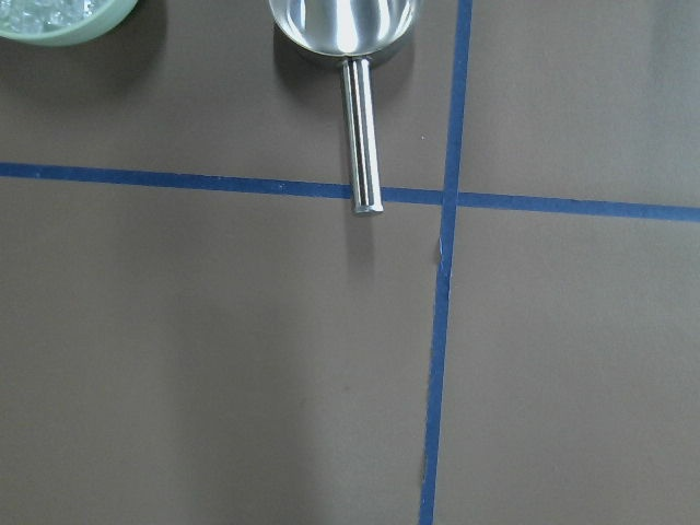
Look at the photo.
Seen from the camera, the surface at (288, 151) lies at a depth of 350 mm.
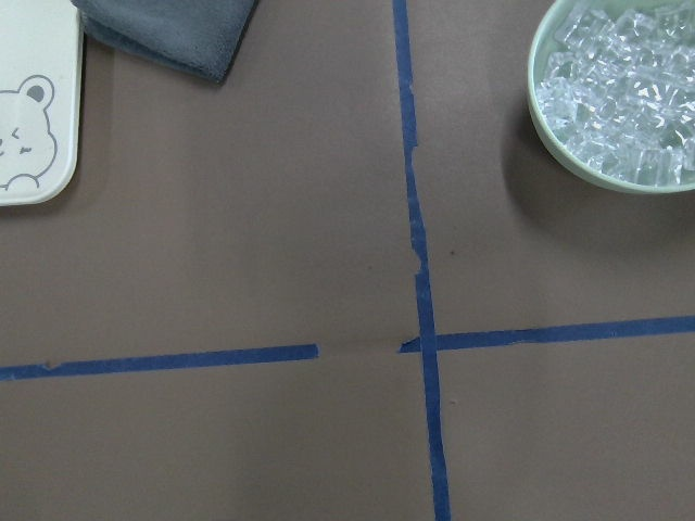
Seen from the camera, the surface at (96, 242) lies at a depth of 363 mm.
